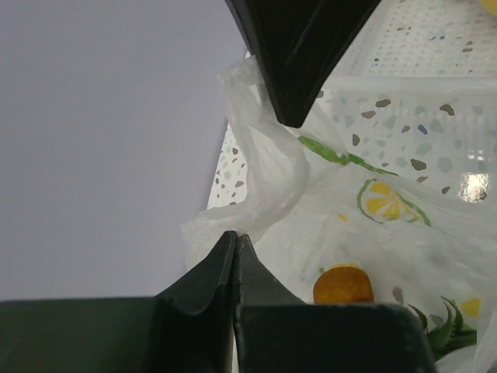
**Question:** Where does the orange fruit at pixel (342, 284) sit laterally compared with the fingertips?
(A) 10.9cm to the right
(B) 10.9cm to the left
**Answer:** A

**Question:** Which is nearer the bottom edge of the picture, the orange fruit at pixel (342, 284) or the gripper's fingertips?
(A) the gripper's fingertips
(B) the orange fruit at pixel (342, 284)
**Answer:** B

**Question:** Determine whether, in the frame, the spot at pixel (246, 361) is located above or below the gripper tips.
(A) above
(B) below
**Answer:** B

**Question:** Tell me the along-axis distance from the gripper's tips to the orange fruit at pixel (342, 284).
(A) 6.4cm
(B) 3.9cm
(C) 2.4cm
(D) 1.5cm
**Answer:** A

